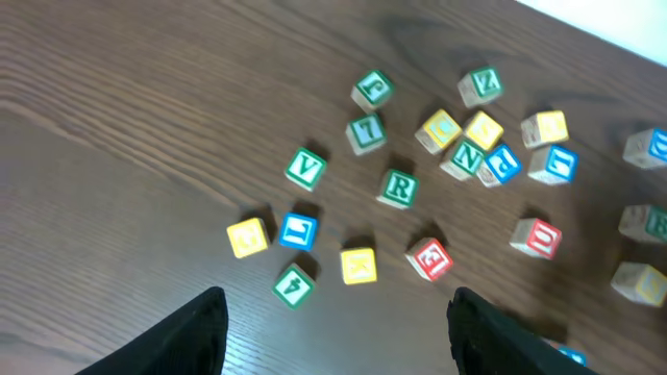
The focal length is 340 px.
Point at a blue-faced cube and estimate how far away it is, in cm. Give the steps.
Pixel: (554, 161)
Endpoints: (547, 183), (560, 146)
Size in pixels = √((560 - 547)² + (183 - 146)²) = 39 px
True size ≈ 4.0 cm
Distance from the camera = focal length × true size / size in pixels = 340 × 4.0 / 39 = 34.9 cm
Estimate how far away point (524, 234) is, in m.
0.34
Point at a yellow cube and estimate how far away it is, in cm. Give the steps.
Pixel: (246, 233)
Endpoints: (231, 243), (264, 231)
Size in pixels = √((264 - 231)² + (243 - 231)²) = 35 px
True size ≈ 3.2 cm
Distance from the camera = focal length × true size / size in pixels = 340 × 3.2 / 35 = 31.1 cm
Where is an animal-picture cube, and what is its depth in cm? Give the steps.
Pixel: (436, 134)
Endpoints: (424, 147), (452, 119)
Size in pixels = √((452 - 424)² + (147 - 119)²) = 40 px
True size ≈ 3.9 cm
Distance from the camera = focal length × true size / size in pixels = 340 × 3.9 / 40 = 33.1 cm
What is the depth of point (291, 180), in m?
0.35
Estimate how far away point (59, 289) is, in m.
0.32
